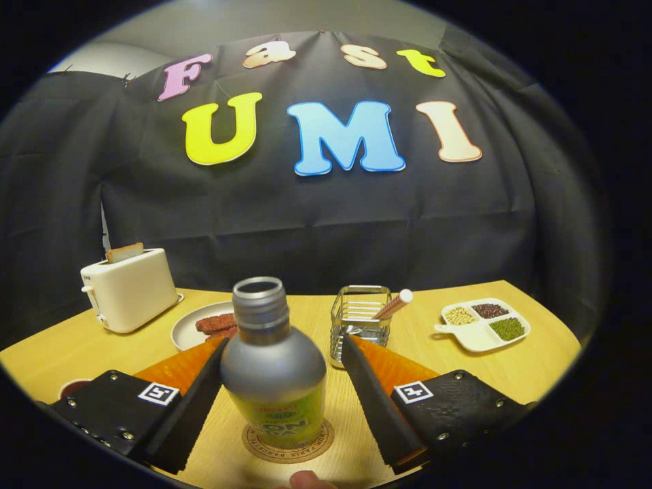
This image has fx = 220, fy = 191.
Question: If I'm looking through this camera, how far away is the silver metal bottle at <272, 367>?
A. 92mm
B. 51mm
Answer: A.

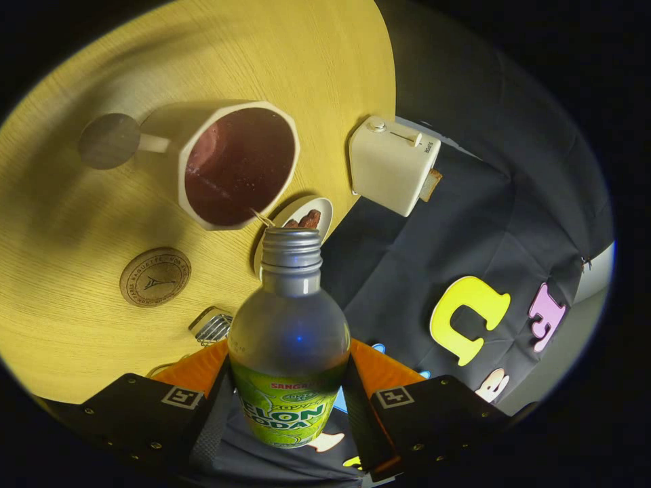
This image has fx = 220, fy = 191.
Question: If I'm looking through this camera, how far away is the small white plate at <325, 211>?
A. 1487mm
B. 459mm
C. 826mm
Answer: B.

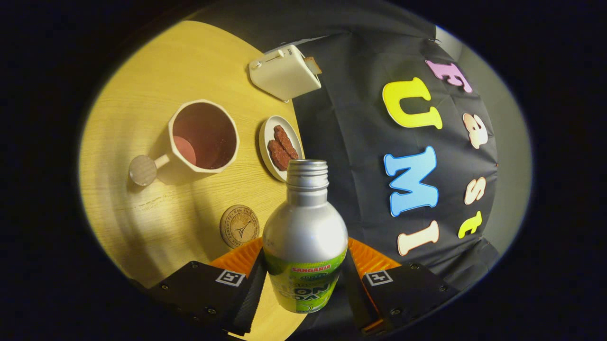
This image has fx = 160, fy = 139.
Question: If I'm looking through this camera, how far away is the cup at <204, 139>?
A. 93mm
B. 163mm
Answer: B.

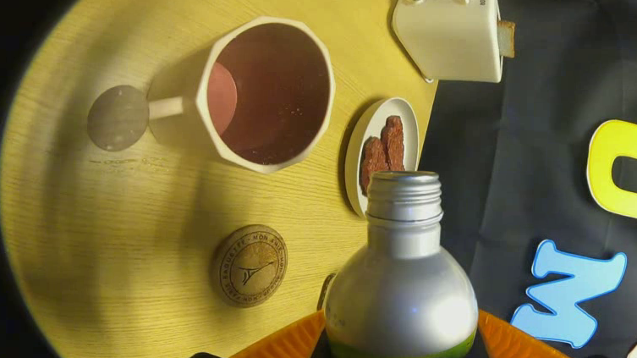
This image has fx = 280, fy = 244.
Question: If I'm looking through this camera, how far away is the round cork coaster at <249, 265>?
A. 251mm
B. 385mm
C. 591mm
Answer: A.

